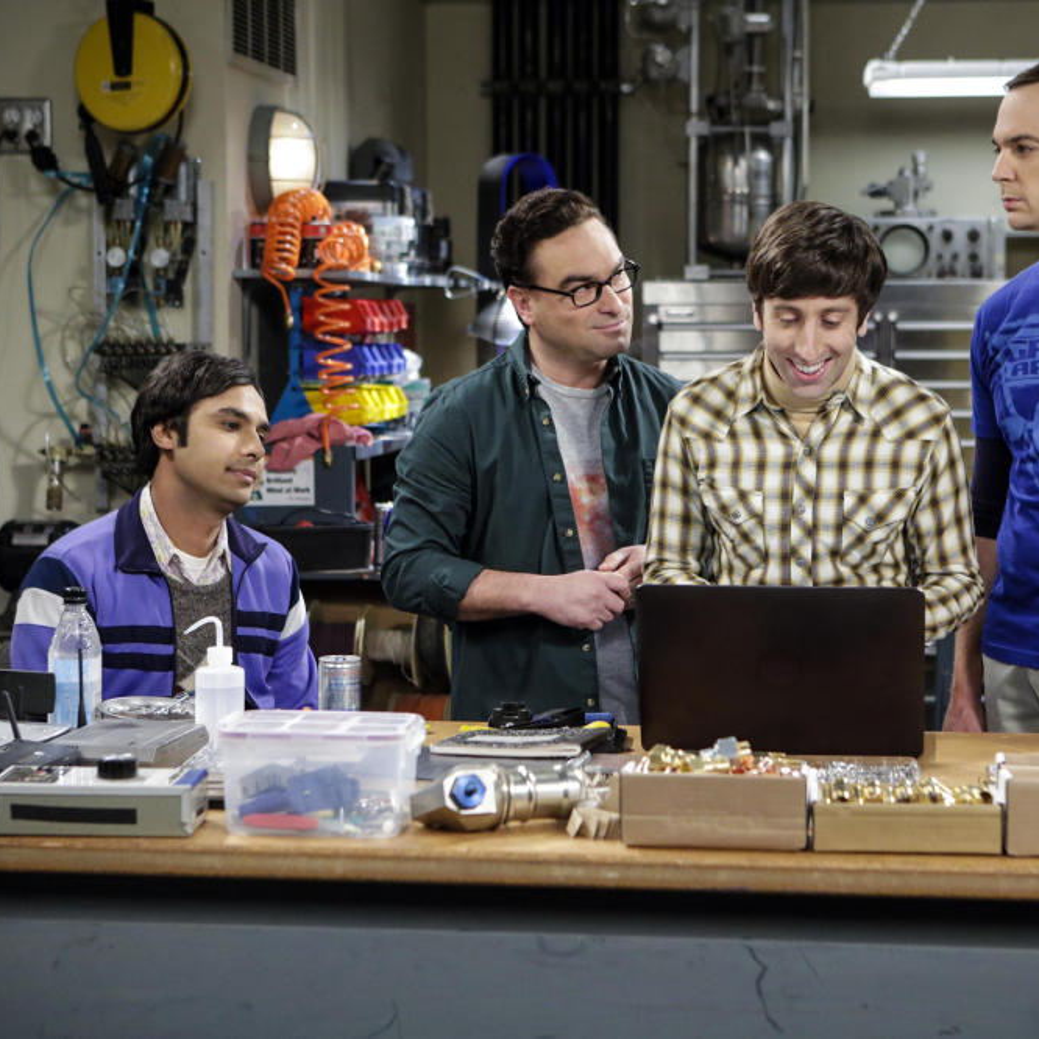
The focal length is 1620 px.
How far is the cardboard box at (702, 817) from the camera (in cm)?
176.0
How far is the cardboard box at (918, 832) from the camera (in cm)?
175.0
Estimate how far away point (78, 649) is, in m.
2.396
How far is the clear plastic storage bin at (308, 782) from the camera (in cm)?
184.6
